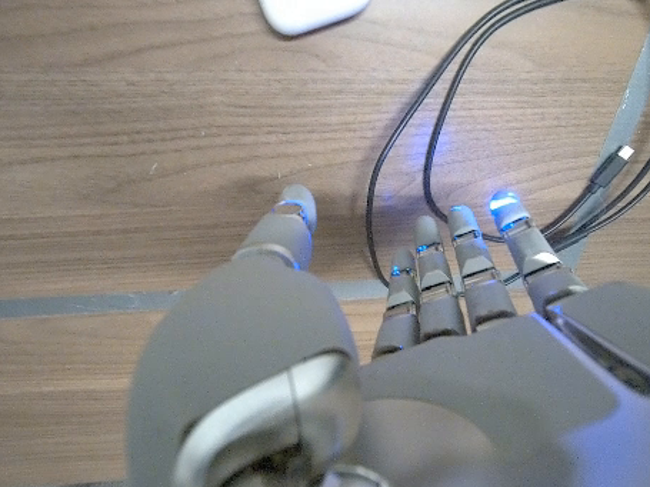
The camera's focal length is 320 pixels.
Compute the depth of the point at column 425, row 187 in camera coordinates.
Approx. 22.5 cm
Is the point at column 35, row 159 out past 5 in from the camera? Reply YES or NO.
YES
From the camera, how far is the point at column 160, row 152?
Approx. 22.0 cm
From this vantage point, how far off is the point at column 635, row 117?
Approx. 20.1 cm
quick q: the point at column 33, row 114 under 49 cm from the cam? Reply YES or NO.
YES
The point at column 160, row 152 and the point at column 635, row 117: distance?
Approx. 32.0 cm
